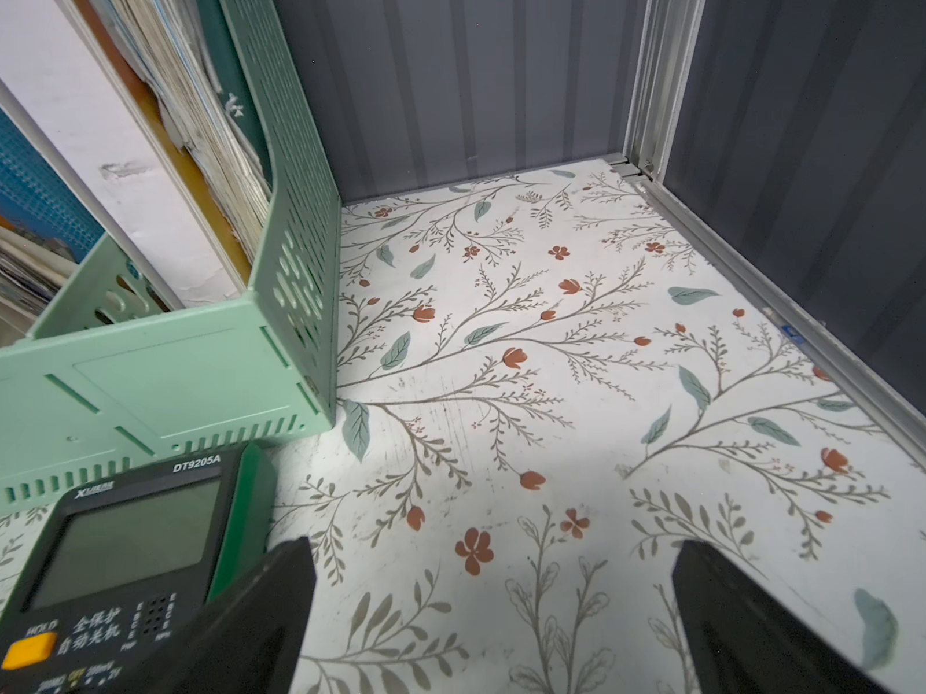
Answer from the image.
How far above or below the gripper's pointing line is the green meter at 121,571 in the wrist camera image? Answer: Target offset 6.3 cm down.
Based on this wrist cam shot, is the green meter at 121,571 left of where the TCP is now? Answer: yep
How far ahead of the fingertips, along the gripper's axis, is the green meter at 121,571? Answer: Approx. 3.9 cm.
